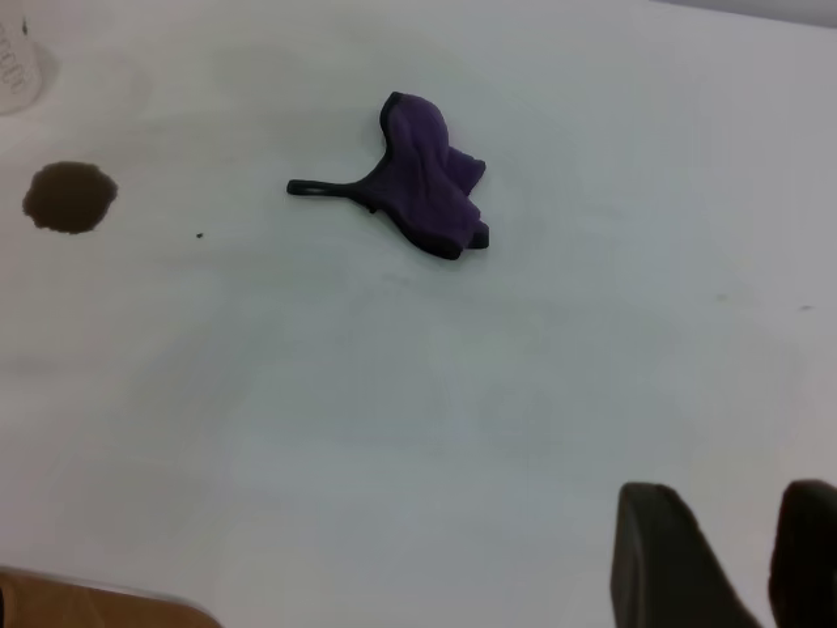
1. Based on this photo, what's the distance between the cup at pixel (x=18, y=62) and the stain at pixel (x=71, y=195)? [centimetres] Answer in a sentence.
The segment joining the cup at pixel (x=18, y=62) and the stain at pixel (x=71, y=195) has a length of 12.0 cm.
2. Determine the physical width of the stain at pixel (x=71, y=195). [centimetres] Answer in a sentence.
The stain at pixel (x=71, y=195) measures 6.1 cm across.
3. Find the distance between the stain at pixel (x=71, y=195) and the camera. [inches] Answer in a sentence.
The distance from the camera to the stain at pixel (x=71, y=195) is 23.1 in.
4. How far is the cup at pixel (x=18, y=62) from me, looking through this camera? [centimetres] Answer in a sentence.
In camera coordinates, the cup at pixel (x=18, y=62) has a depth of 61.3 cm.
